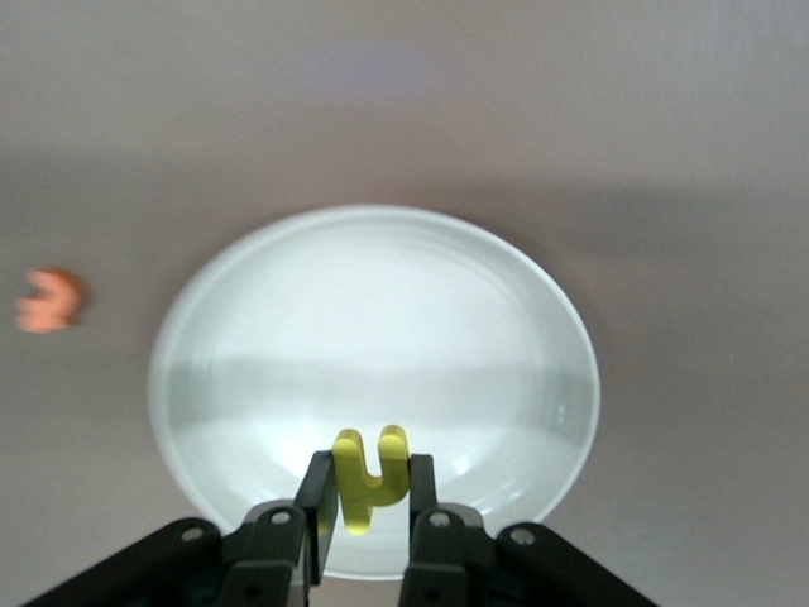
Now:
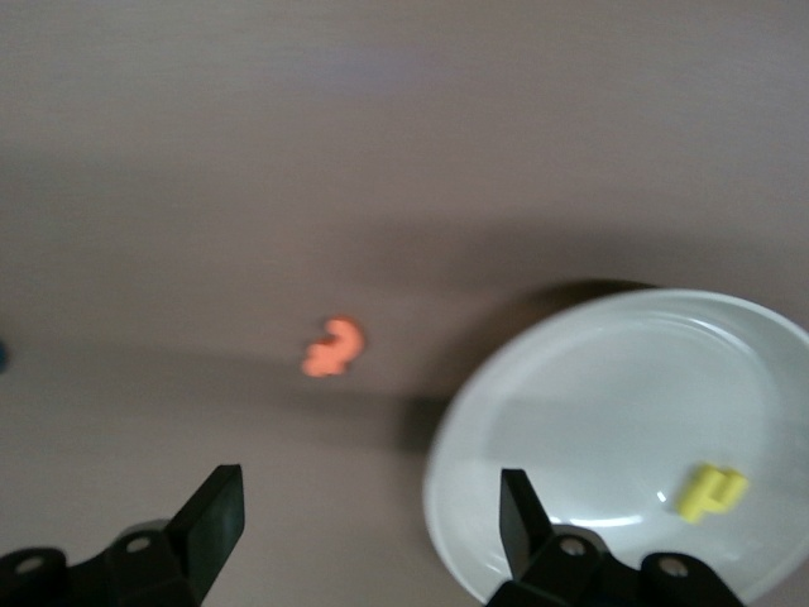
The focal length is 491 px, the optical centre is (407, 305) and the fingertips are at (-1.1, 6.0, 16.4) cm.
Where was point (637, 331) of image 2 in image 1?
[346, 263]
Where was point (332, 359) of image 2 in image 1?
[49, 313]
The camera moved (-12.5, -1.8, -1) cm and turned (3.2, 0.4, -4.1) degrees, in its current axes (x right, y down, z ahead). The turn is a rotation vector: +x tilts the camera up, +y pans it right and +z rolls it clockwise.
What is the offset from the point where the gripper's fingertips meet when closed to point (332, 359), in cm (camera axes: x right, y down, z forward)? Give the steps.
Match in image 1: (49, 313)
Lens distortion: small
With the camera's turn undone = (49, 313) rotated by (-3.2, -0.4, 4.1) degrees = (43, 315)
Disparity in x = 43 - 332 = -289 px
Pixels from centre = 43 - 407 = -364 px
Depth = (focal length * move right - pixels from centre * move ahead) / disparity = (491 * (-12.5) - (-364) * (-1)) / (-289) = (-6137.5 - 364) / (-289) = -6501.5 / (-289) = 22.5 cm
Right of the camera = (x - centre x) * depth / focal length = (332 - 407) * 22.5 / 491 = -3.4 cm
Down from the camera = (y - centre y) * depth / focal length = (359 - 305) * 22.5 / 491 = 2.5 cm
From the fingertips = (right, down, depth) - fingertips = (-3.4, 2.5, 22.5) - (-1.1, 6.0, 16.4) = (-2.3, -3.5, 6.1) cm
Would the fingertips close on that exact spot? no
